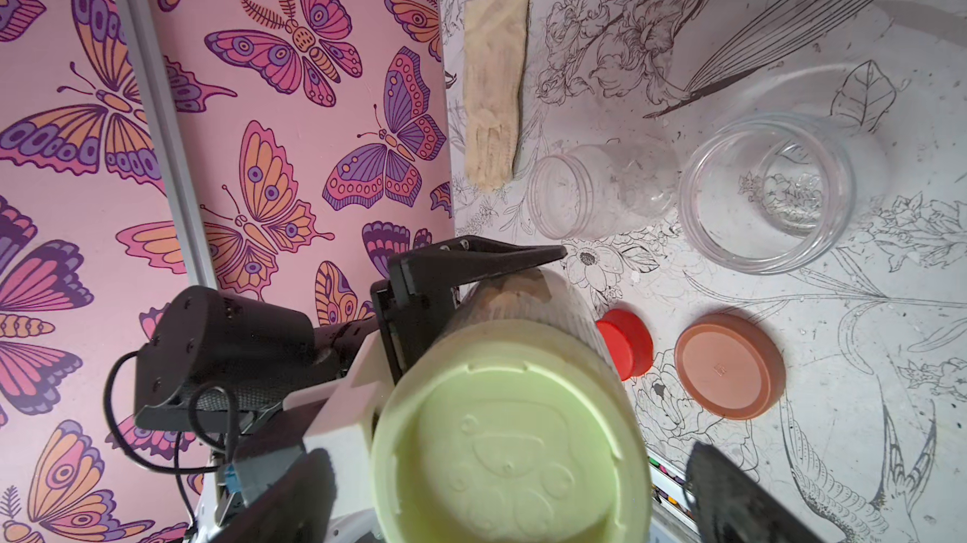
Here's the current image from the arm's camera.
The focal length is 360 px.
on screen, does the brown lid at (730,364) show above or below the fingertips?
In the picture, the brown lid at (730,364) is above the fingertips.

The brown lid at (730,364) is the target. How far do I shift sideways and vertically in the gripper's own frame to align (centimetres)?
Go 18.3 centimetres to the right and 12.1 centimetres down.

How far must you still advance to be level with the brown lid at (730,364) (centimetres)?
It's 17.8 centimetres.

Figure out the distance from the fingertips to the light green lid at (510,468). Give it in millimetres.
About 3 millimetres.

